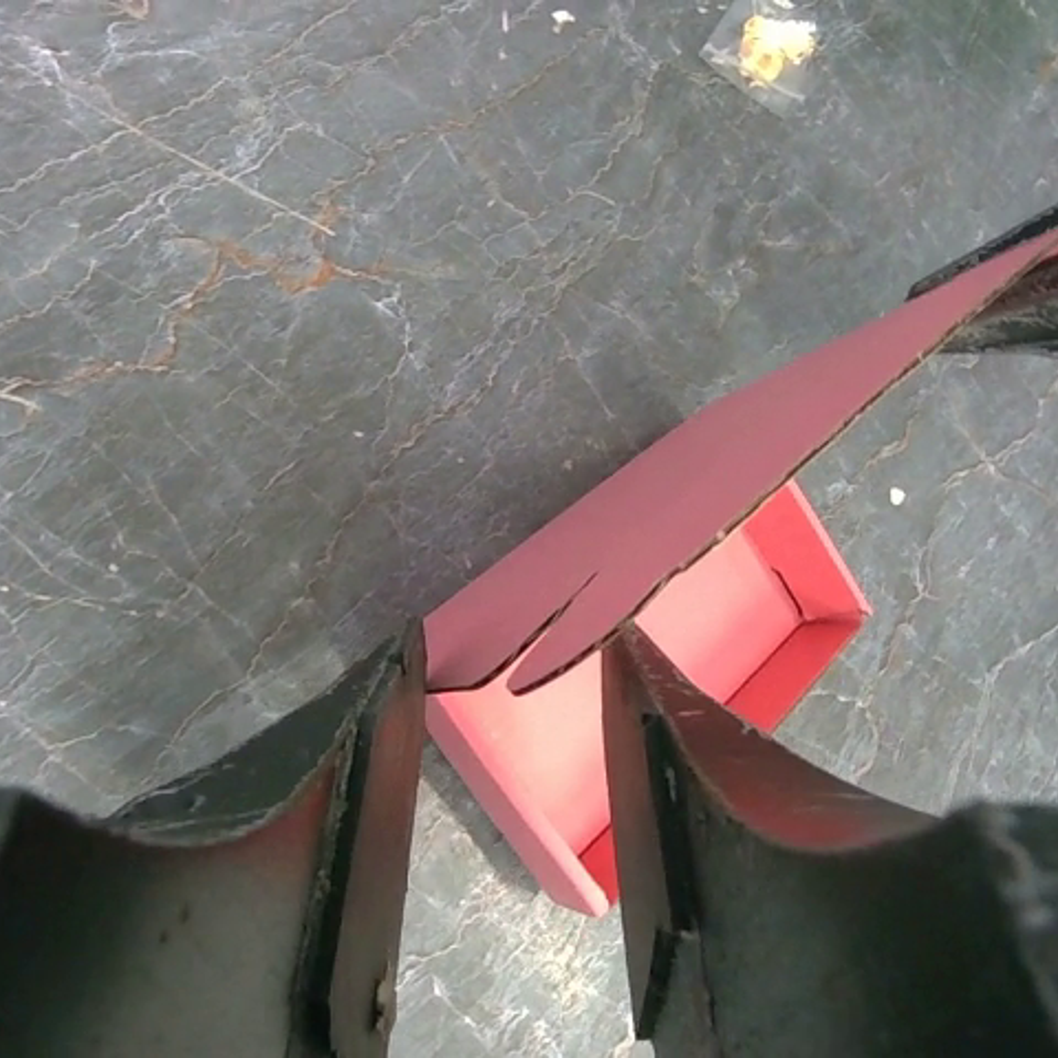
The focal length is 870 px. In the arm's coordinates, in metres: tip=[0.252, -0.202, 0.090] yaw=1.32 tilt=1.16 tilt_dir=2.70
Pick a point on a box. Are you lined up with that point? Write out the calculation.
Box: at (759, 616)
Where the gripper would land, going straight down: (386, 680)
Error right in the picture ~ 0.120 m
Error up in the picture ~ 0.023 m
Picture right, in the arm's axes = (cos(yaw), sin(yaw)) = (cos(1.32), sin(1.32)) = (0.248, 0.969)
Picture up, in the arm's axes = (-sin(yaw), cos(yaw)) = (-0.969, 0.248)
Move = error right * picture right + error up * picture up = 0.120 * (0.248, 0.969) + 0.023 * (-0.969, 0.248) = (0.007, 0.122) m
Goal = tip + move = (0.252, -0.202) + (0.007, 0.122) = (0.259, -0.080) m
Length of the move = sqrt(0.007**2 + 0.122**2) = 0.122 m
Lined up (within 0.02 m)? 0.122 >= 0.02, so no
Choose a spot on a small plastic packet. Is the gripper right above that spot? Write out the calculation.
Small plastic packet: at (763, 45)
Where the gripper would land, going straight down: (386, 680)
Error right in the picture ~ 0.130 m
Error up in the picture ~ 0.233 m
Picture right, in the arm's axes = (cos(yaw), sin(yaw)) = (cos(1.32), sin(1.32)) = (0.248, 0.969)
Picture up, in the arm's axes = (-sin(yaw), cos(yaw)) = (-0.969, 0.248)
Move = error right * picture right + error up * picture up = 0.130 * (0.248, 0.969) + 0.233 * (-0.969, 0.248) = (-0.194, 0.184) m
Goal = tip + move = (0.252, -0.202) + (-0.194, 0.184) = (0.058, -0.018) m
Length of the move = sqrt((-0.194)**2 + 0.184**2) = 0.267 m
Lined up (within 0.02 m)? 0.267 >= 0.02, so no
